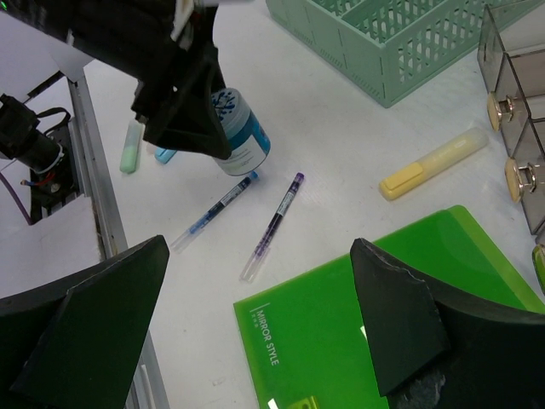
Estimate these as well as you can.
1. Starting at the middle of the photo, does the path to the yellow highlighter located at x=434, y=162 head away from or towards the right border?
Towards.
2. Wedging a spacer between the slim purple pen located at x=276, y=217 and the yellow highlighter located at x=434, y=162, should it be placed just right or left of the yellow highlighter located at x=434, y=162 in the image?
Left.
